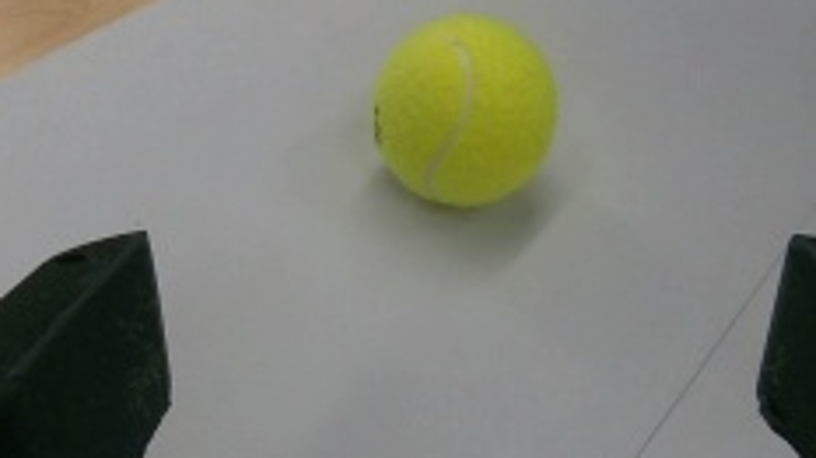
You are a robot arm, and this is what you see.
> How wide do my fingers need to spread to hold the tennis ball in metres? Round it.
0.06
